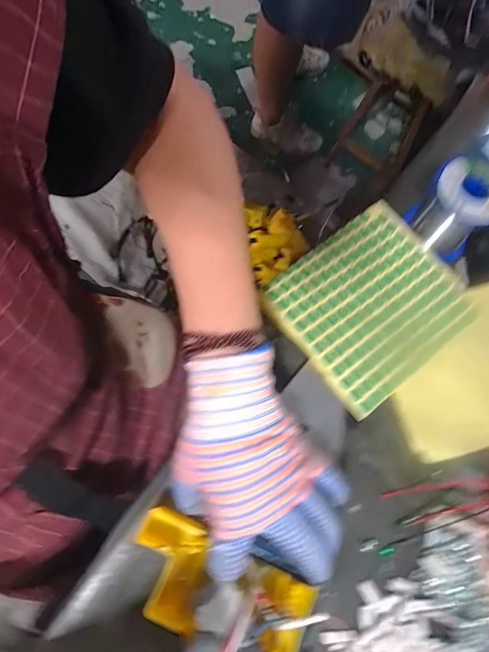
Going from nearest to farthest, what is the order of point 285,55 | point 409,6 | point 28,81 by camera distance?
point 28,81 → point 409,6 → point 285,55

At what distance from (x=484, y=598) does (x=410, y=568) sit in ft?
0.190

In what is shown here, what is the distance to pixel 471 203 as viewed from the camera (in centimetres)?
28.7

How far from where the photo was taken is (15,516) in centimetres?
27.8

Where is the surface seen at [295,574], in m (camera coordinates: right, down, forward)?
(0.034, 0.164, 0.219)

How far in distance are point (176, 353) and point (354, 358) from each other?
211mm

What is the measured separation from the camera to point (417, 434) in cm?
27.6

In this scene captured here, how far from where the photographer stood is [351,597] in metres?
0.244

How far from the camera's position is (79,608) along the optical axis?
0.247 metres

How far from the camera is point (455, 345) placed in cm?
30.1

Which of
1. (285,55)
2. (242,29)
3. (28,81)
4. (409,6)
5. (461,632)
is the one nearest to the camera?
(28,81)

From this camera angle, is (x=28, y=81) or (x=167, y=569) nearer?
(x=28, y=81)

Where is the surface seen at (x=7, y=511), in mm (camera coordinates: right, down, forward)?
(-186, 148, 275)

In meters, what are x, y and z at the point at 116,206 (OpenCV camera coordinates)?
(-0.441, -0.407, 1.286)

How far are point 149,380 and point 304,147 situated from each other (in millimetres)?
1244

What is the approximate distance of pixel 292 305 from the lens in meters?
0.305

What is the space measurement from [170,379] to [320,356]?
185mm

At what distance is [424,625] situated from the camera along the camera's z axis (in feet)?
0.778

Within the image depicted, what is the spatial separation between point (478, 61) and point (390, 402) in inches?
16.83

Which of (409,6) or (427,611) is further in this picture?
(409,6)

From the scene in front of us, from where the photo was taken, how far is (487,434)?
27.4 cm

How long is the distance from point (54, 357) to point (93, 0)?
0.210 meters

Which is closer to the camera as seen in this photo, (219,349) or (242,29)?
(219,349)
